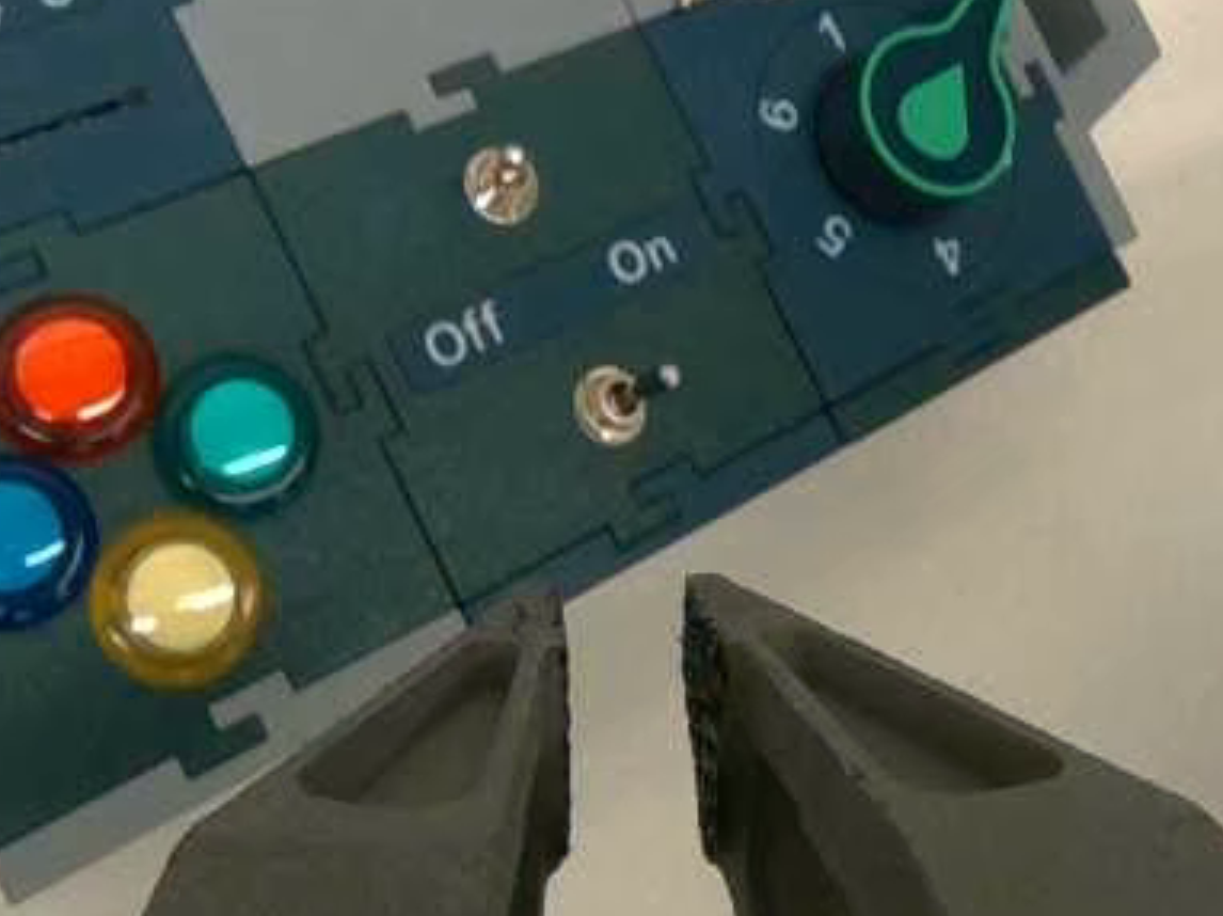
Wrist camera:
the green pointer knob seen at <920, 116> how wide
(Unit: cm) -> About 4.9 cm.
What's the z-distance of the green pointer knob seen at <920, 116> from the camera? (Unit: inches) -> About 12.6 in.
